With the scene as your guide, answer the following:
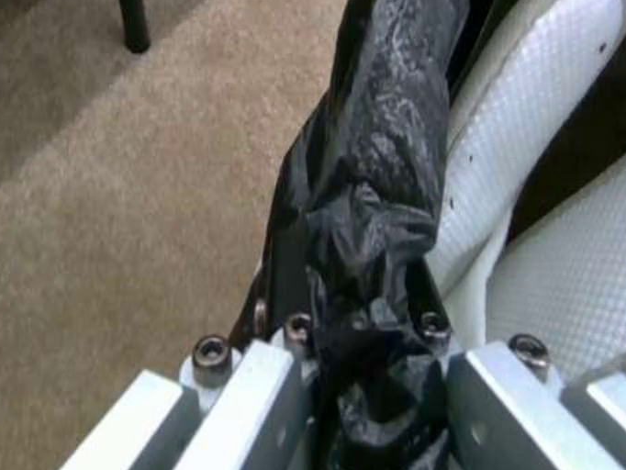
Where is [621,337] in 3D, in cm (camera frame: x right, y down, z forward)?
(10.0, 2.5, 14.9)

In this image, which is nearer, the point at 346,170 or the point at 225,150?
the point at 346,170

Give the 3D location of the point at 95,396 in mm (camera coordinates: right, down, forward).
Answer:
(-177, 98, 361)

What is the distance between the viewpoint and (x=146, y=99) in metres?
0.467

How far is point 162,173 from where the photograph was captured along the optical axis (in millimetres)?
441

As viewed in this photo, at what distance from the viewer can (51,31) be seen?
47.4 cm

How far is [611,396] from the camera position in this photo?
0.266ft

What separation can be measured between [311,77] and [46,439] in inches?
14.72

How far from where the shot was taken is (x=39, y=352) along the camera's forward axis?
0.364 metres

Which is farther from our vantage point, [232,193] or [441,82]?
[232,193]

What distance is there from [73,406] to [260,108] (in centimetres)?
28.2

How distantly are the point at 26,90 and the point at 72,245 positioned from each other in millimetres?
148

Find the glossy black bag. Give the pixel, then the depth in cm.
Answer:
(379,168), 11.5 cm

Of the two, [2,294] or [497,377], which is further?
[2,294]

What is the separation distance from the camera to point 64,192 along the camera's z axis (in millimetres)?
415

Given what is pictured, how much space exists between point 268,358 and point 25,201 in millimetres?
411

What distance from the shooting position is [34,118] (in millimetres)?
435

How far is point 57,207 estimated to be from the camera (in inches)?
16.09
